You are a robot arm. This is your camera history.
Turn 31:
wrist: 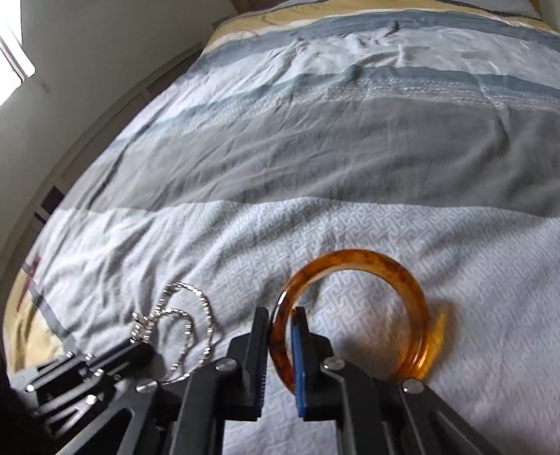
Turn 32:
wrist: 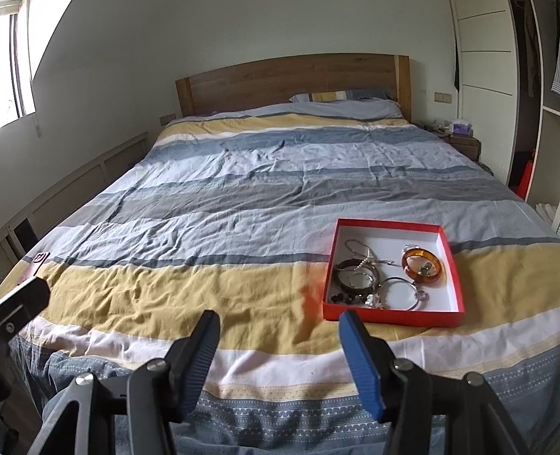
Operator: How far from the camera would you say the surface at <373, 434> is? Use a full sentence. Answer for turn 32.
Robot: Looking through the camera, the surface at <373, 434> is about 19.3cm away.
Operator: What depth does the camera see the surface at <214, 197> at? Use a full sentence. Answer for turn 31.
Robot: The camera's distance to the surface at <214, 197> comes out to 22.9cm.
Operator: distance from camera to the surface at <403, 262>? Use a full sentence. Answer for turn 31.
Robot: Relative to the camera, the surface at <403, 262> sits at a depth of 13.0cm.
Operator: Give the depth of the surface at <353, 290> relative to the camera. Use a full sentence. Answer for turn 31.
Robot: The z-distance from the camera to the surface at <353, 290> is 13.1cm.
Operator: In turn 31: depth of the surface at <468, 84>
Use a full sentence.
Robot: Relative to the camera, the surface at <468, 84> sits at a depth of 21.5cm.
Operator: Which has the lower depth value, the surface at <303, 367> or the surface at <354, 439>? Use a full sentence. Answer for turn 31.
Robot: Out of the surface at <303, 367> and the surface at <354, 439>, closest to the camera is the surface at <354, 439>.
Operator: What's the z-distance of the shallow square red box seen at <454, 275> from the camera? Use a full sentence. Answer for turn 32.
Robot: The distance from the camera to the shallow square red box seen at <454, 275> is 32.7cm.
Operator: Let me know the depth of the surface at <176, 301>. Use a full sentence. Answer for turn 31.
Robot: The camera's distance to the surface at <176, 301> comes out to 17.3cm.
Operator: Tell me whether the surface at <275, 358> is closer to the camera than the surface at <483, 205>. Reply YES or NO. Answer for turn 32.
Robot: YES
